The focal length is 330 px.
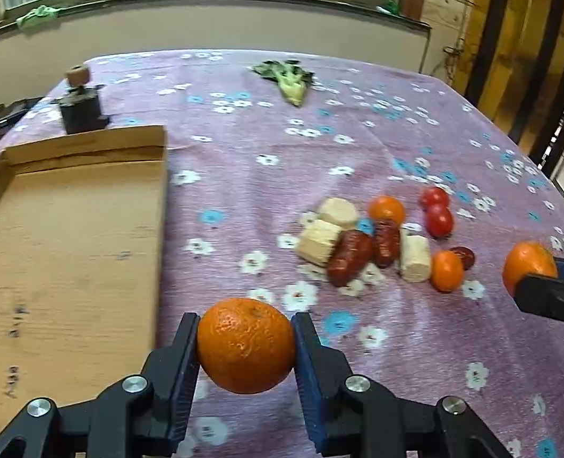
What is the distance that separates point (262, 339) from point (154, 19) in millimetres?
1386

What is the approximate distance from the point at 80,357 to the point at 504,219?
455mm

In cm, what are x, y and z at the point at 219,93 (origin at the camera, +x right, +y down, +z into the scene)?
(-9.4, -21.3, 47.5)

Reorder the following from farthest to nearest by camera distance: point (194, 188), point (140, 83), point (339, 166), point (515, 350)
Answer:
point (140, 83), point (339, 166), point (194, 188), point (515, 350)

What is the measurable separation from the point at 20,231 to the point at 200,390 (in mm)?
221

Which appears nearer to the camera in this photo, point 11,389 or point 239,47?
point 11,389

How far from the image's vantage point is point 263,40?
47.29 inches

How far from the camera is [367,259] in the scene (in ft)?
0.797

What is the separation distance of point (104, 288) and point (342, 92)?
504 millimetres

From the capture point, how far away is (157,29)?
1078 millimetres

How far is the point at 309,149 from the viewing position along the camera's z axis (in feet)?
1.235

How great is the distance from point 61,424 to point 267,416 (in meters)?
0.131

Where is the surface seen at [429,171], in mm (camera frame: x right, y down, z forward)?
(191, -74, 388)

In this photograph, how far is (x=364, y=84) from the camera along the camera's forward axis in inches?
23.56

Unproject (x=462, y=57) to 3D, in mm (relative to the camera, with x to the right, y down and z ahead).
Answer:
(923, -848, 1285)

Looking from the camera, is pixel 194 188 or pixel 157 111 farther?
pixel 157 111

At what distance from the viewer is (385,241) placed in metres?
0.254

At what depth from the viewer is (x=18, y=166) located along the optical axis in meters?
0.281

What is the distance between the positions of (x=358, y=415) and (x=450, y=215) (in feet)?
0.874

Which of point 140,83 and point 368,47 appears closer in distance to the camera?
point 140,83

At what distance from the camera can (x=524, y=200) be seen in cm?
39.0

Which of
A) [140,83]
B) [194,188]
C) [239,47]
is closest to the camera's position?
[194,188]

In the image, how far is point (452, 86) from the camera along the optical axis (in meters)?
1.400
